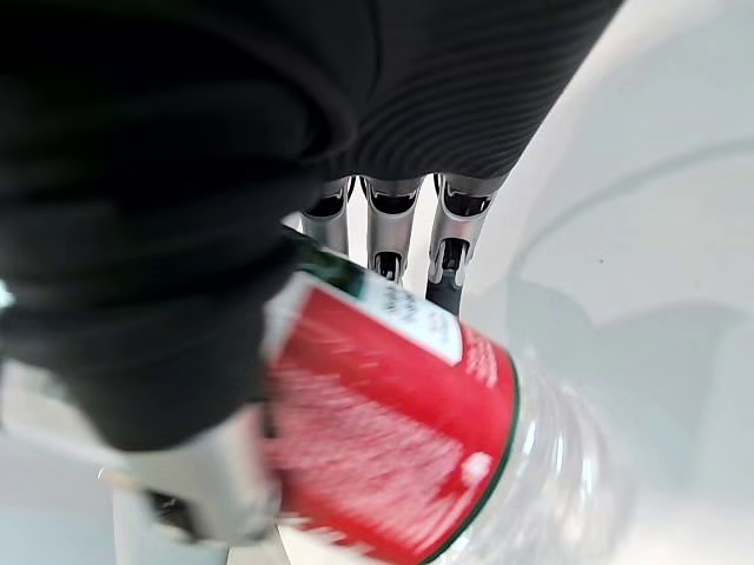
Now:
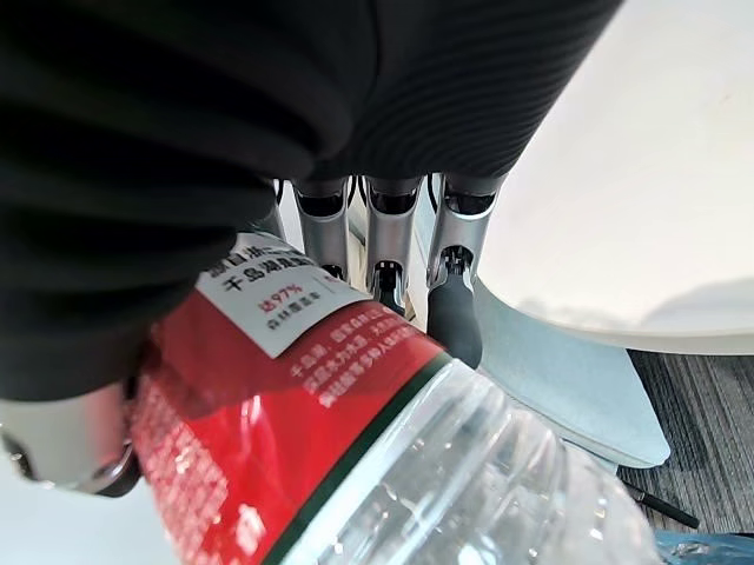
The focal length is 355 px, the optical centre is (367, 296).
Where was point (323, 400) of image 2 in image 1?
moved
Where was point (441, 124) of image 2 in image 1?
on the gripper
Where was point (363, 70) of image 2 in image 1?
on the gripper
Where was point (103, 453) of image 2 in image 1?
on the gripper
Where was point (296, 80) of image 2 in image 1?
on the gripper
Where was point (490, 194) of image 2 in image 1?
on the gripper
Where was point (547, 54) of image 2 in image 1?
on the gripper
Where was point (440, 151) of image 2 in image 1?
on the gripper
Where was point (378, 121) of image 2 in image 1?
on the gripper
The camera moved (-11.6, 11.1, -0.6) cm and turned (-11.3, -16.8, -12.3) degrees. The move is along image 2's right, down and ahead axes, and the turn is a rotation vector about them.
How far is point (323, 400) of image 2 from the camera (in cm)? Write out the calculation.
Same point in image 1: it moved, so can't triangulate
Depth by eye: about 6.1 cm
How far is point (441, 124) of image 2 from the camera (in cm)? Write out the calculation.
Same point in image 1: it moves with the camera, so can't triangulate
Depth by eye: about 6.5 cm
